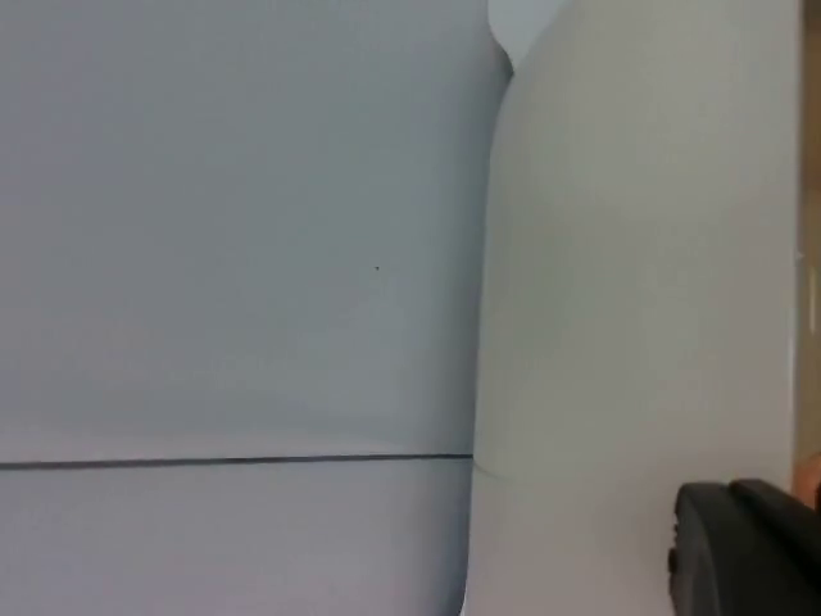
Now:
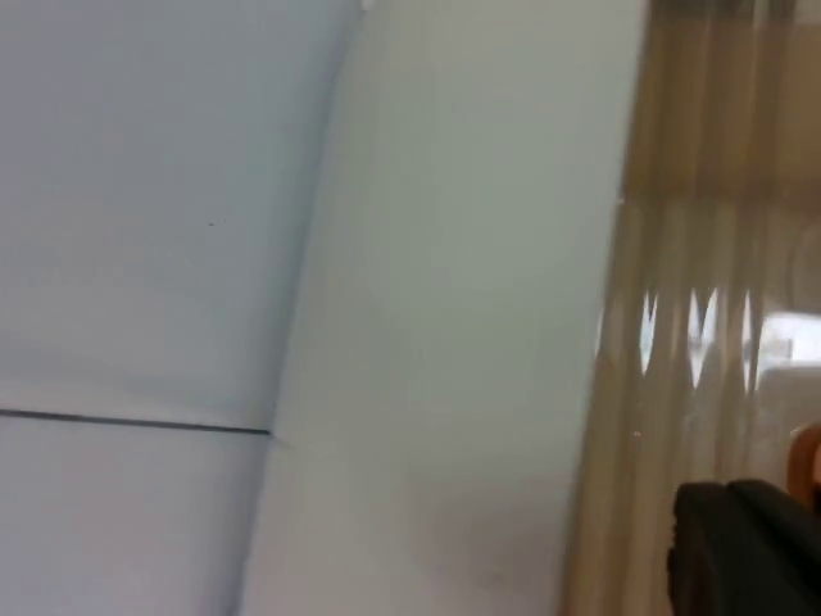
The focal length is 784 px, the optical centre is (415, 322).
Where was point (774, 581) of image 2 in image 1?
on the gripper
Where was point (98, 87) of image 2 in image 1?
[272, 161]
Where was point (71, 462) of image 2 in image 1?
[281, 499]
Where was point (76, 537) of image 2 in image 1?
[292, 566]
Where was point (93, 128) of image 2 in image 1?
[272, 198]
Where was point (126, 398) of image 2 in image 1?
[322, 436]
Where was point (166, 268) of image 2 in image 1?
[344, 314]
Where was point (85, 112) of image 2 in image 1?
[264, 185]
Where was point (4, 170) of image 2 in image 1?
[204, 248]
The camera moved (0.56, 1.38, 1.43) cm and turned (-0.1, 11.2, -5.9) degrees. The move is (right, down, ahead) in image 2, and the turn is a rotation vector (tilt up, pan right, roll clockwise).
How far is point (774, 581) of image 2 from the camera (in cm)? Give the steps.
Same point in image 1: it moves with the camera, so can't triangulate
Depth ≈ 8.7 cm
